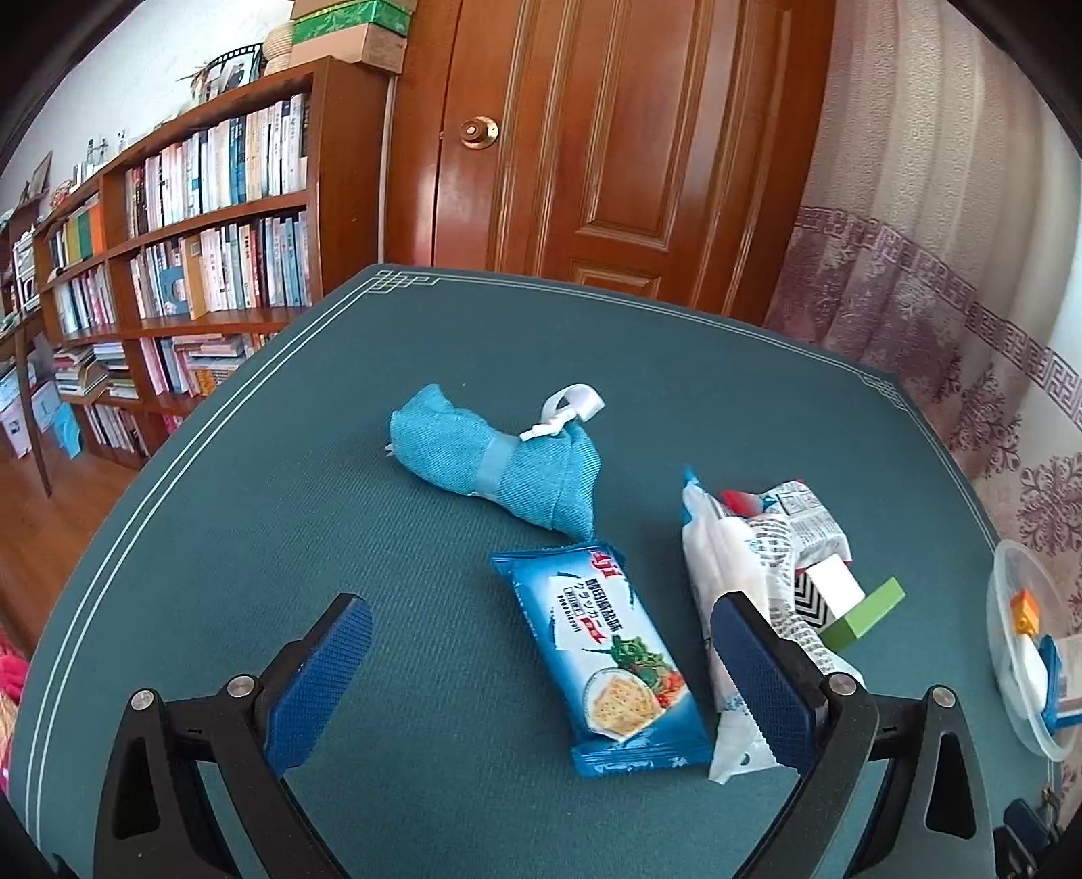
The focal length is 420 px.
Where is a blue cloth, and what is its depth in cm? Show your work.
Position in the image: (542, 480)
Opposite edges: (397, 410), (592, 488)
Span in the image = sqrt((592 - 397)^2 + (488 - 410)^2) = 210 px
True span: about 9.7 cm
Depth = focal length * true span / span in the image = 420 * 9.7 / 210 = 19.4 cm
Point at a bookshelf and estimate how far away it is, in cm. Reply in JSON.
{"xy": [347, 209], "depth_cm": 58.8}
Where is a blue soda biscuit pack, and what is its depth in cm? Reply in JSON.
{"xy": [633, 709], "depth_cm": 12.5}
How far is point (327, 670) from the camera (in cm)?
8.1
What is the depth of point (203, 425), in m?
0.22
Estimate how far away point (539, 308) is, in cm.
39.4
